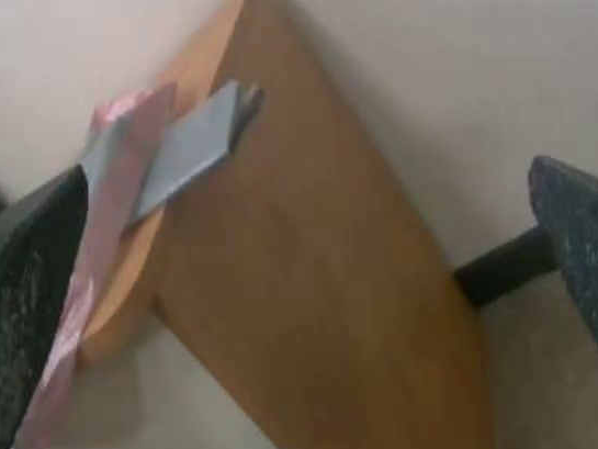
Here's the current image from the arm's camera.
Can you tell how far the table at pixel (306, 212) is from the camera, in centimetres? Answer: About 45.6 centimetres
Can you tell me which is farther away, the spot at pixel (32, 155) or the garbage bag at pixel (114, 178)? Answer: The spot at pixel (32, 155)
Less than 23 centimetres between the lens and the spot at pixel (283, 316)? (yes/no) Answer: No
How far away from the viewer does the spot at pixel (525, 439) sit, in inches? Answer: About 23.8 inches
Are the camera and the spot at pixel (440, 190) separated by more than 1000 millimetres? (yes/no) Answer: No
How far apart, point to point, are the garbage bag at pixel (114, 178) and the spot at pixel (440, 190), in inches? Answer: About 17.1 inches
